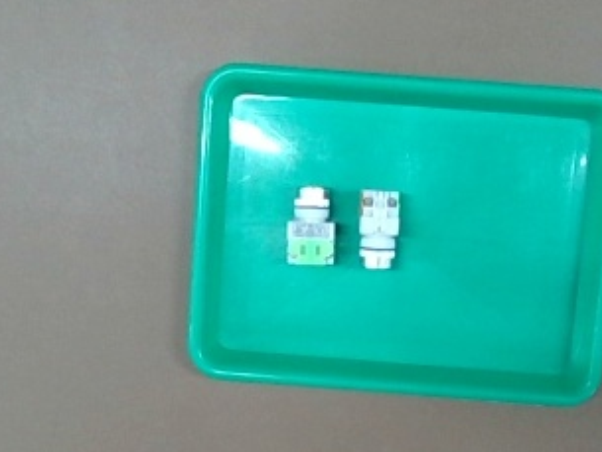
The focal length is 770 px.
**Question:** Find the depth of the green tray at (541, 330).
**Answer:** 62.9 centimetres

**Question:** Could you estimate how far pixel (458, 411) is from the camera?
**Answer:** 63.7 centimetres

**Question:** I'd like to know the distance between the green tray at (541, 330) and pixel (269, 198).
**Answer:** 25.3 centimetres

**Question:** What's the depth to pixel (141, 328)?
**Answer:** 65.0 centimetres

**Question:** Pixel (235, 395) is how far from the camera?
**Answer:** 64.8 centimetres

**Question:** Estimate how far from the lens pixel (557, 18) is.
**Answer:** 61.7 centimetres

